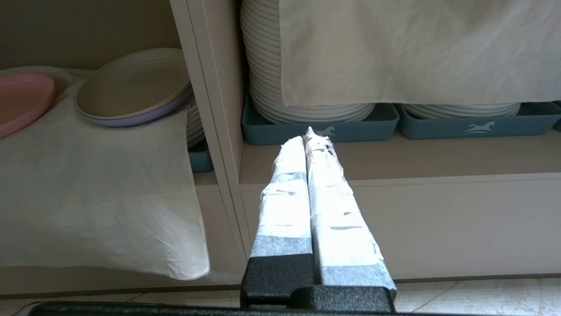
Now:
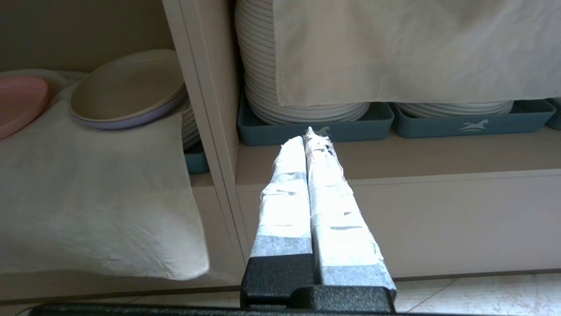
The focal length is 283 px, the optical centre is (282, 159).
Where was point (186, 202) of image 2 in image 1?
[190, 200]
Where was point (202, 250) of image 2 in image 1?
[203, 251]
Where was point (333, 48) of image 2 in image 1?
[339, 48]
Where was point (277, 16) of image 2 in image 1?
[283, 15]
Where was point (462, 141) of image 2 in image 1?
[467, 143]
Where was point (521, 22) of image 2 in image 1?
[530, 23]
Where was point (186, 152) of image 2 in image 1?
[190, 150]
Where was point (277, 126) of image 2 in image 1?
[281, 126]
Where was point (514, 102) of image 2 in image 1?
[521, 105]
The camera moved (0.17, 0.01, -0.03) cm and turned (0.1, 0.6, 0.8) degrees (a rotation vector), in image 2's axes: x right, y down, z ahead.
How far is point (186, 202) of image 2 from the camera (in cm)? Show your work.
In image 1: (190, 200)
Lens distortion: small
Without the rotation = (190, 200) rotated by (-0.1, -0.6, -0.8) degrees = (187, 202)
Disparity in x = 187 - 186 = 1 px, too small to triangulate
Estimated depth ≈ 42.5 cm
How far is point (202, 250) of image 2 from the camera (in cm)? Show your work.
In image 1: (203, 251)
Lens distortion: small
Without the rotation = (203, 251) rotated by (-0.1, -0.6, -0.8) degrees = (201, 253)
Disparity in y = 253 - 250 = 3 px, too small to triangulate
Estimated depth ≈ 47.0 cm
